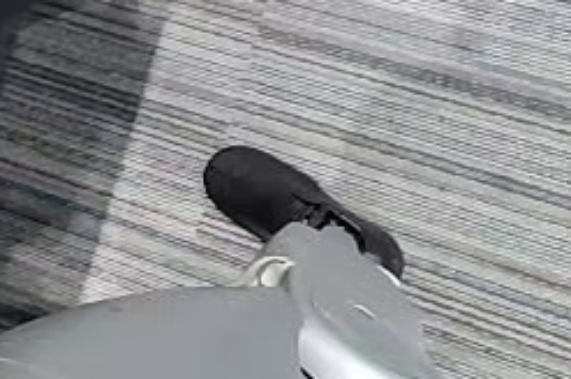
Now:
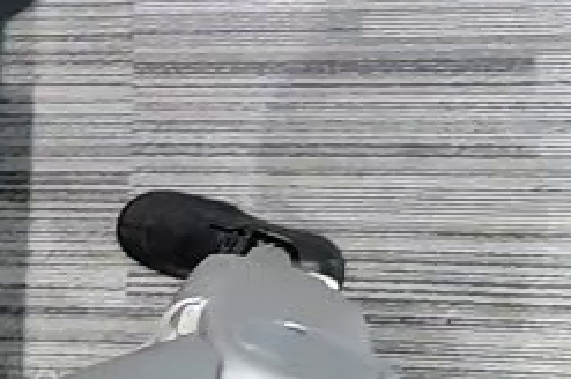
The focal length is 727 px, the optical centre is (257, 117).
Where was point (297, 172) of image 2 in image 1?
[382, 168]
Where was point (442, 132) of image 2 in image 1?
[535, 174]
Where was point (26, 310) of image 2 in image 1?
[106, 217]
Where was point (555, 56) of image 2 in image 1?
out of view
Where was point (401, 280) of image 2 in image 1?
[452, 298]
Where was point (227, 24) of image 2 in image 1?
[358, 14]
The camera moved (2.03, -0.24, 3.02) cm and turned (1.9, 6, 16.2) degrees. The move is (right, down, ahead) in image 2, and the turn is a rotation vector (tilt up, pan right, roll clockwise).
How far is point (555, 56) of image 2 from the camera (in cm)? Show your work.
Same point in image 1: out of view, so can't triangulate
Depth by eye ≈ 55.2 cm
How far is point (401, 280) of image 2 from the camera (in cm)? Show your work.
Same point in image 1: (452, 298)
Lens distortion: small
With the camera's turn undone = (452, 298) rotated by (-1.9, -6, -16.2) degrees = (419, 268)
Shift in x = 419 − 401 = 18 px
Pixels from centre = 419 − 257 = 162 px
Depth = (focal length × move right − pixels from centre × move ahead) ÷ shift = (727 × 2.03 − 162 × 3.02) ÷ 18 = (1475.81 − 489.24) ÷ 18 = 986.57 ÷ 18 = 54.8 cm
